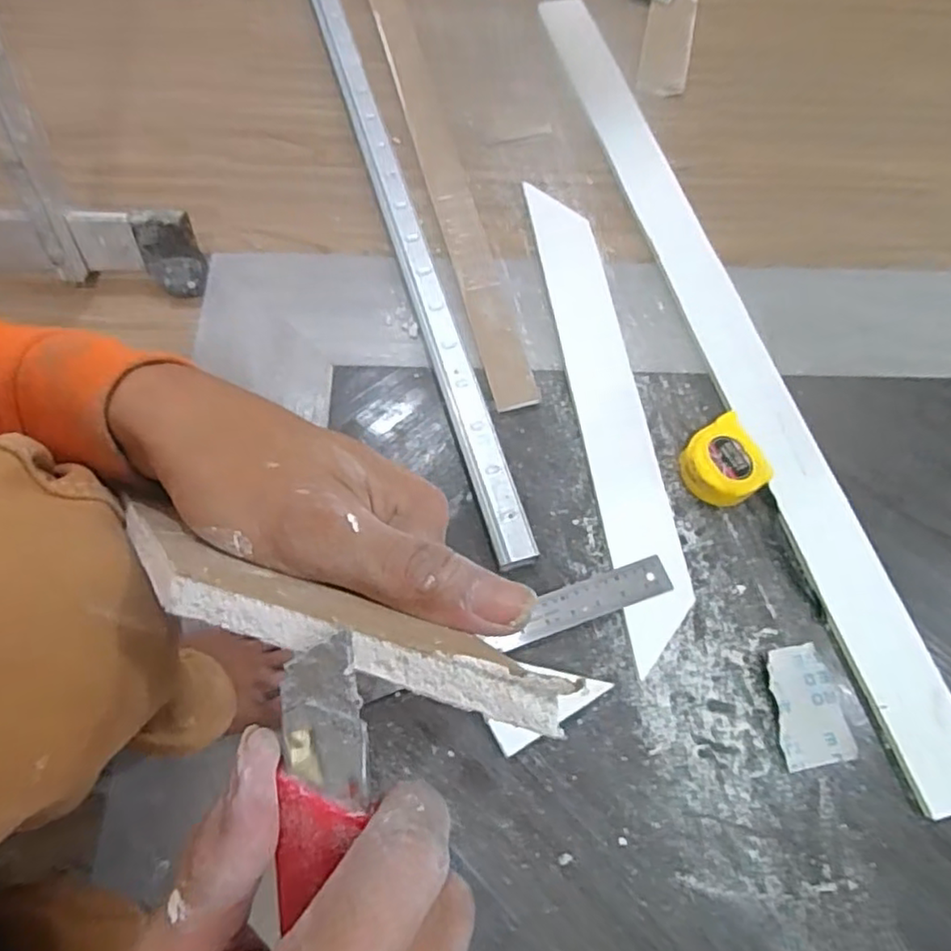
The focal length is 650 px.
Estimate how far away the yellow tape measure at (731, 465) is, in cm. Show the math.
Endpoints: (696, 431), (745, 502)
Actual size ≈ 8.7 cm
Size in the image = sqrt((745 - 696)^2 + (502 - 431)^2) = 86 px
Distance from the camera = focal length * actual size / size in the image = 650 * 8.7 / 86 = 65.8 cm
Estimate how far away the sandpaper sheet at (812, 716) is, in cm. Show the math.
Endpoints: (797, 646), (822, 768)
Actual size ≈ 11.2 cm
Size in the image = sqrt((822 - 797)^2 + (768 - 646)^2) = 125 px
Distance from the camera = focal length * actual size / size in the image = 650 * 11.2 / 125 = 58.2 cm
